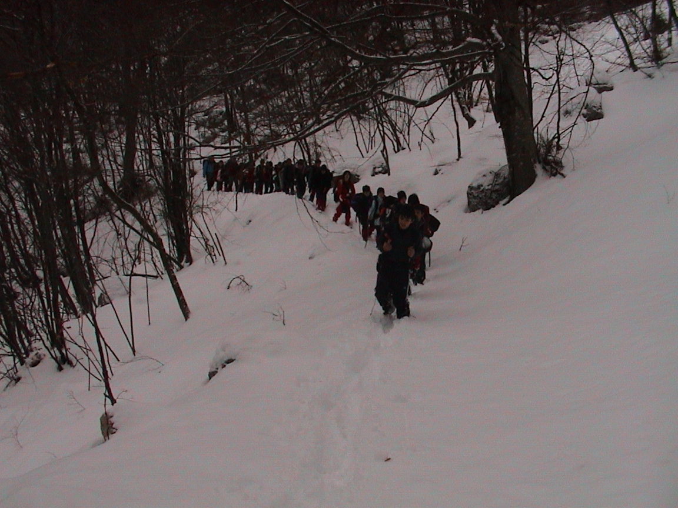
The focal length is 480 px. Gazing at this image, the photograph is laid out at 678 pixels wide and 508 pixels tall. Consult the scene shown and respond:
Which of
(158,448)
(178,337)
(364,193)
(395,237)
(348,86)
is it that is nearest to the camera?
(158,448)

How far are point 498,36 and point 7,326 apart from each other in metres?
12.3

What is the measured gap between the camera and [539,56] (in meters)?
28.2

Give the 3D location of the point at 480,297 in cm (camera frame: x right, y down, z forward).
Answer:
(201, 62, 681)

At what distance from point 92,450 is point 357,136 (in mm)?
26339

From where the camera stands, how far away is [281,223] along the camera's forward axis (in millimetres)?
16094

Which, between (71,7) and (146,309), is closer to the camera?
(71,7)

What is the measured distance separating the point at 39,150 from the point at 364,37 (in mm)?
5546

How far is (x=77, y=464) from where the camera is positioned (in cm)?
377

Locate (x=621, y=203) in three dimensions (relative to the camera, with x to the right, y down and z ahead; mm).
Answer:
(4199, -757, 7125)

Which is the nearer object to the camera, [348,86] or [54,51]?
[54,51]

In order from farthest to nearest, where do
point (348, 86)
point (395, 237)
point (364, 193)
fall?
point (364, 193), point (348, 86), point (395, 237)

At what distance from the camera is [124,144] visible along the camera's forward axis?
34.7 ft

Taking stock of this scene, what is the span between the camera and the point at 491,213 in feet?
36.9

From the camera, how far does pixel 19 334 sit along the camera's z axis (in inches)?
460

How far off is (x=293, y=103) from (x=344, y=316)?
3781mm

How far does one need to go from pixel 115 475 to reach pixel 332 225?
1177 cm

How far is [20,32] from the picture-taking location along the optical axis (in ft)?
24.7

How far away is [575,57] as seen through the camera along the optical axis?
8.38 m

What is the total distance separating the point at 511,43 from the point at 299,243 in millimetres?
7887

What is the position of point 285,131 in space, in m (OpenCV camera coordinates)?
(-0.85, -1.92, 7.54)

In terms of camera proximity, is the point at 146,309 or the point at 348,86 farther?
the point at 146,309

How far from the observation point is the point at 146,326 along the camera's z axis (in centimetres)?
1246
